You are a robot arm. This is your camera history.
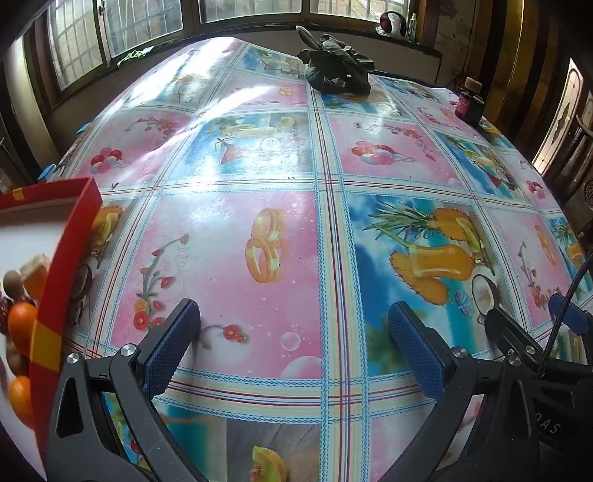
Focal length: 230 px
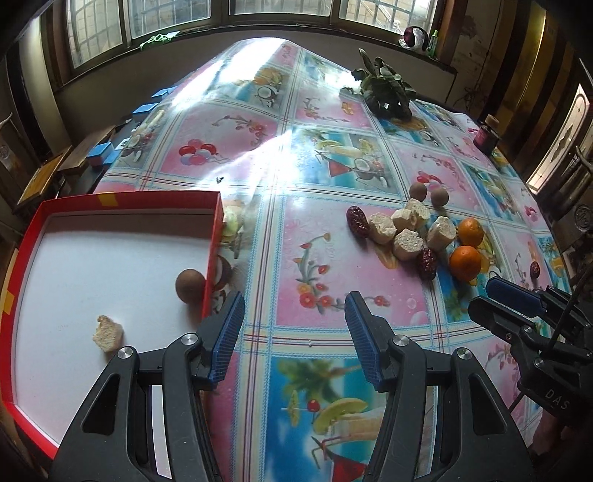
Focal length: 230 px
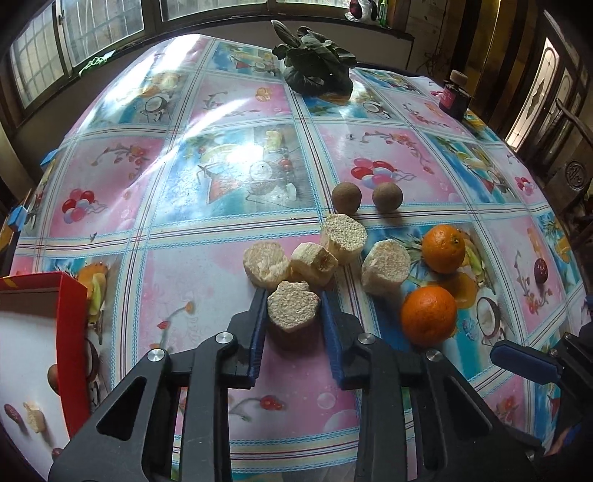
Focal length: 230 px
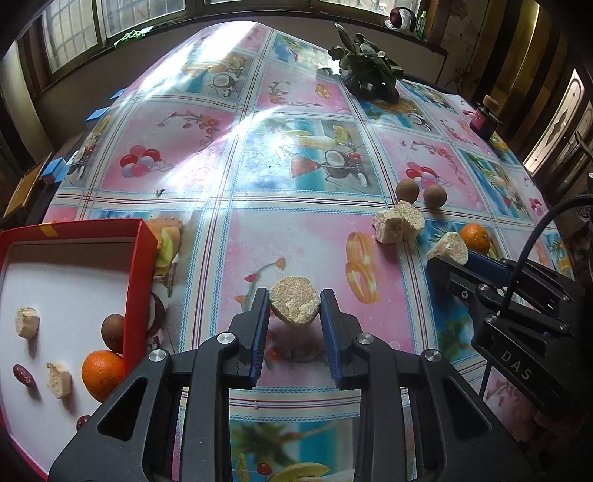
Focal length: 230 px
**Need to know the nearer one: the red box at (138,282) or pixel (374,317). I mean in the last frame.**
The red box at (138,282) is the nearer one.

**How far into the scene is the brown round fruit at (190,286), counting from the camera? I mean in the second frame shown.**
The depth is 13.7 centimeters.

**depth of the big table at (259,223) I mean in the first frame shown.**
Somewhere near 14.7 centimeters.

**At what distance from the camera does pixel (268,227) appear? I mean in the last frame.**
Approximately 16.6 centimeters.

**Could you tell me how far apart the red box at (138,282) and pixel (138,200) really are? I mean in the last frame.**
Somewhere around 9.8 centimeters.

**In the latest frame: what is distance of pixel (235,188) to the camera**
The depth is 18.2 centimeters.

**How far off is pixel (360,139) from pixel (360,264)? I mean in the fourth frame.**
I get 15.3 centimeters.

